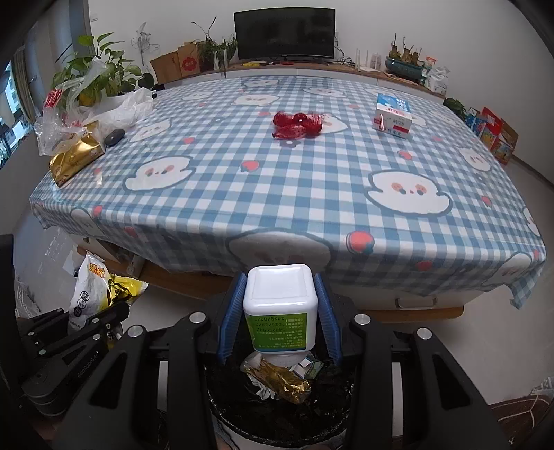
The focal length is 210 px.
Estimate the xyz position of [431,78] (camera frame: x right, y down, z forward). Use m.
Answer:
(1.104, -1.092, 1.005)

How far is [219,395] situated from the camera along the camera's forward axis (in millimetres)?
264

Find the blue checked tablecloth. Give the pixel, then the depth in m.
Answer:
[312,194], 0.222 m

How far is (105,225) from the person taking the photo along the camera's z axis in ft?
0.769

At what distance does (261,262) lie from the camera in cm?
22.5

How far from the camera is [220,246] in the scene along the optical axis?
215 millimetres

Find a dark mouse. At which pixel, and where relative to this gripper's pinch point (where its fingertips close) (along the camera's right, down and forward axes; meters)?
[114, 137], offset (-0.385, -0.238, 0.215)

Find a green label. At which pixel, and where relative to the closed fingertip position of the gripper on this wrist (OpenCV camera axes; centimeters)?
(281,333), offset (-0.2, 1.9, -3.0)

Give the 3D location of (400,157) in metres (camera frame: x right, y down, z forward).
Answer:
(0.172, -0.100, 0.269)

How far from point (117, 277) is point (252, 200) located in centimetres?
16.7

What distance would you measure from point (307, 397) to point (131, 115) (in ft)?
2.593

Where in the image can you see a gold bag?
[74, 156]

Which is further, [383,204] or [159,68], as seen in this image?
[159,68]

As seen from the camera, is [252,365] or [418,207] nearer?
[418,207]

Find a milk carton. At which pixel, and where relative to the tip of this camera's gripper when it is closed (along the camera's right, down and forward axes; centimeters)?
[393, 118], offset (18.2, -21.4, 15.7)

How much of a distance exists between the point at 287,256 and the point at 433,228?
0.531 feet

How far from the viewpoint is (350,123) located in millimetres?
331

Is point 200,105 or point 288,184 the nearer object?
point 288,184

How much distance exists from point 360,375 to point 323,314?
0.041 meters

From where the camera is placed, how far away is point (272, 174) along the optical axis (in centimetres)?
24.4

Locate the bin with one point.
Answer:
[277, 415]

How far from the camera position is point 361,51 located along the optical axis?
1.143 meters

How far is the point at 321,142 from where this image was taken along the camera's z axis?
0.944 feet
